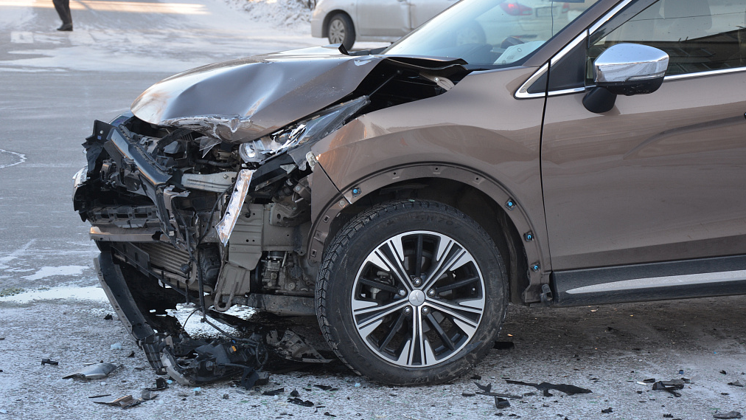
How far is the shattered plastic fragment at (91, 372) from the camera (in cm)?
395.9
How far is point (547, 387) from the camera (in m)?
3.891
